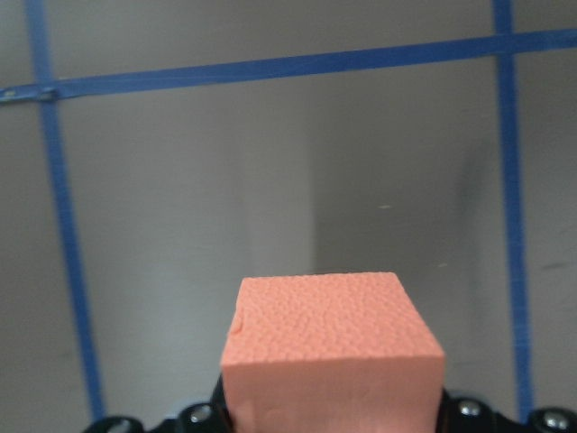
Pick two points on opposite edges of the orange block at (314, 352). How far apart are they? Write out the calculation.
Physical size ~ 5.9 cm
Endpoints: (224, 352), (442, 352)
Size in the image = 442 - 224 = 218 px
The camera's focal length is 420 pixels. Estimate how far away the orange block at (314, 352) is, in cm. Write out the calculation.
Distance from the camera = focal length * physical size / size in the image = 420 * 5.9 / 218 = 11.4 cm
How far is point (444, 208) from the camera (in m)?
0.224
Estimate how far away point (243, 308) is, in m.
0.141
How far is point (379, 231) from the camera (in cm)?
22.6
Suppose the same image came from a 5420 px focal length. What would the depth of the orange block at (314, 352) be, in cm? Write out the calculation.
Distance from the camera = focal length * physical size / size in the image = 5420 * 5.9 / 218 = 146.7 cm
